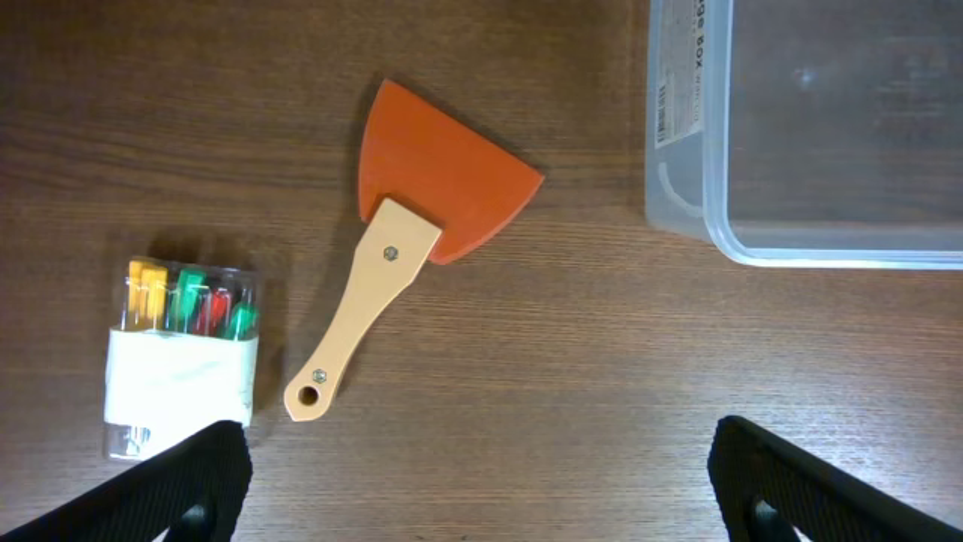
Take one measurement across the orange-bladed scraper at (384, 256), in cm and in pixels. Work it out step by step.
Real size ≈ 17.6 cm
Opposite edges: (289, 411), (465, 127)
Size in pixels = √((465 - 289)² + (411 - 127)²) = 334 px
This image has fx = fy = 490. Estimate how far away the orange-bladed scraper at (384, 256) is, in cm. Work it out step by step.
Distance = focal length · real size / size in pixels = 490 · 17.6 / 334 = 25.8 cm
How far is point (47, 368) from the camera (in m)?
0.269
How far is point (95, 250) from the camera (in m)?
0.263
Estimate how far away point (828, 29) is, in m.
0.262
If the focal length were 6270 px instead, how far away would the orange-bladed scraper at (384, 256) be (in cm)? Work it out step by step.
Distance = focal length · real size / size in pixels = 6270 · 17.6 / 334 = 330.4 cm
